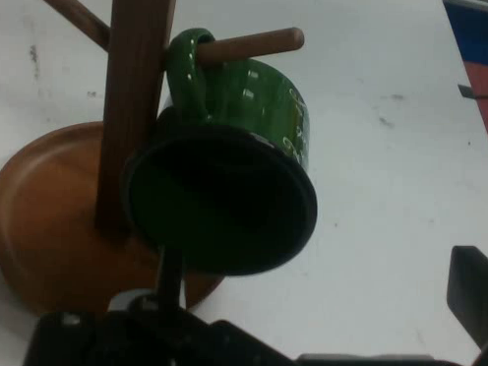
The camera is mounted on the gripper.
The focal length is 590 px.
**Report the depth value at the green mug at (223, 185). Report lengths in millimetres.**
325

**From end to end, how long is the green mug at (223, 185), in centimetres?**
10.8

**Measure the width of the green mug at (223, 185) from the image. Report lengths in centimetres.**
7.4

